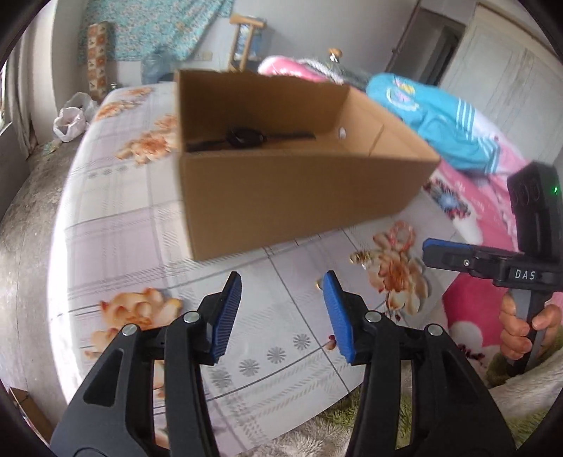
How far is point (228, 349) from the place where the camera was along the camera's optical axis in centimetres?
14.3

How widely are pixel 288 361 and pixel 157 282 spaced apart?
12.8 centimetres

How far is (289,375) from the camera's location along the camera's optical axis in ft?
0.462

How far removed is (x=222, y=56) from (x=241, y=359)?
2.246 m

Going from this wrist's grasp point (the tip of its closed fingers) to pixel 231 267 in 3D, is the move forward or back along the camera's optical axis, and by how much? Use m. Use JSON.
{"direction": "forward", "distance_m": 0.059}

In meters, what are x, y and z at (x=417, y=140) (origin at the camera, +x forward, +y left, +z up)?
(0.247, -0.190, 0.118)

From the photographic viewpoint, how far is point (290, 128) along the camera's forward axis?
1.189 feet

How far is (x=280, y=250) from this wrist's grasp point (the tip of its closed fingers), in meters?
0.084

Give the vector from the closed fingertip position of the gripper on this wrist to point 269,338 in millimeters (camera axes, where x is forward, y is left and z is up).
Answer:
(27, 11, -58)

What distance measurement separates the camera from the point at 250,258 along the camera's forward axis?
7.88 inches

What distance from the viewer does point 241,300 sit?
6.80 inches

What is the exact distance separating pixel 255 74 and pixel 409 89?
800 mm

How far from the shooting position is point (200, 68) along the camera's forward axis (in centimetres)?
152.1

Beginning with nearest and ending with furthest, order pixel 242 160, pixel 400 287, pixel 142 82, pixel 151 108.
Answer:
pixel 242 160, pixel 400 287, pixel 151 108, pixel 142 82

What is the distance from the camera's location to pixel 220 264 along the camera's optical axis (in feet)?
0.617

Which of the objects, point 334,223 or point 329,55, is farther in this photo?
point 329,55

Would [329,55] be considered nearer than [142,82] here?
Yes

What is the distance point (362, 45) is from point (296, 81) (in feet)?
8.782

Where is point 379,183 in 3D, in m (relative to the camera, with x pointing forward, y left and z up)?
(0.194, -0.094, 0.040)

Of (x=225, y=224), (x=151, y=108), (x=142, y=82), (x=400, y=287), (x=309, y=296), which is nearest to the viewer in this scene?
(x=225, y=224)

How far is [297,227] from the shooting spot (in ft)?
0.669

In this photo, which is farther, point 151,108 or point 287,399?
point 151,108

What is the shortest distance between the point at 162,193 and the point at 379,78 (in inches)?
37.40

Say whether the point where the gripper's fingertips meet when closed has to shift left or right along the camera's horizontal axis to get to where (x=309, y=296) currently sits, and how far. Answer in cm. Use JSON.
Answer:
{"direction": "right", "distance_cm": 2.4}

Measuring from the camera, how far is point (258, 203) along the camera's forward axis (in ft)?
0.491

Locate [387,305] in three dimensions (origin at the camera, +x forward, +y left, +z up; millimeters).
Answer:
(202, -112, -88)
